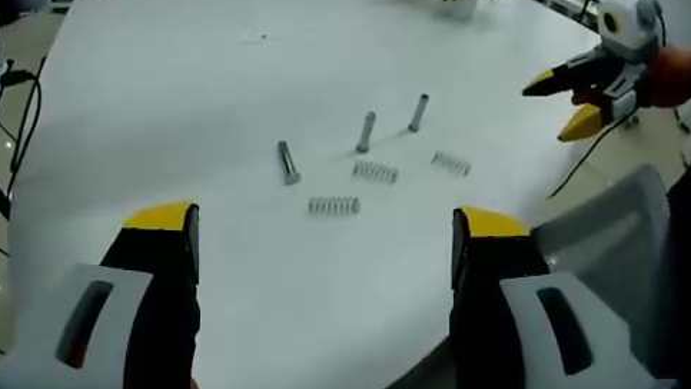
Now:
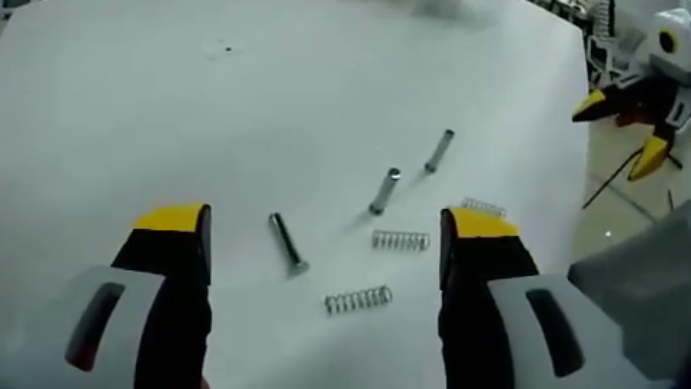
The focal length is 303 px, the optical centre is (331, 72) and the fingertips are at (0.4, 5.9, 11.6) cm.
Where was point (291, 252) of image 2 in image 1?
[288, 167]
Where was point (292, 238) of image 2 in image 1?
[292, 159]
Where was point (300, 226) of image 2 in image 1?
[299, 152]
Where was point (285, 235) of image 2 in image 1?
[286, 156]
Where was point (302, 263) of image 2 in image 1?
[295, 174]
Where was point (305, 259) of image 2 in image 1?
[298, 172]
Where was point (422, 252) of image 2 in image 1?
[393, 183]
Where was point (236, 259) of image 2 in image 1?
[246, 176]
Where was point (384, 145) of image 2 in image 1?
[377, 106]
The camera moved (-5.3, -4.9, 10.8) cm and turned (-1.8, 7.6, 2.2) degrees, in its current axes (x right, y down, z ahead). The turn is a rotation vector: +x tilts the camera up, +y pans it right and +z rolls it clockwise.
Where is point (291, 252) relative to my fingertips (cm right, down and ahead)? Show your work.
Same point in image 1: (288, 167)
Lens distortion: too large to triangulate
Estimated depth ≈ 21.4 cm
Right of the camera ≈ -3.3 cm
Down from the camera ≈ 14.6 cm
From the fingertips = (right, down, depth) − fingertips = (-3.3, 14.6, 21.4) − (0.4, 5.9, 11.6) = (-3.7, 8.7, 9.8) cm
Between the fingers? no
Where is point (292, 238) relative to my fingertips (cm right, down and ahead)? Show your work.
Same point in image 1: (292, 159)
Lens distortion: too large to triangulate
Estimated depth ≈ 23.5 cm
Right of the camera ≈ -3.4 cm
Down from the camera ≈ 14.5 cm
From the fingertips = (right, down, depth) − fingertips = (-3.4, 14.5, 23.5) − (0.4, 5.9, 11.6) = (-3.8, 8.6, 11.9) cm
Between the fingers? no
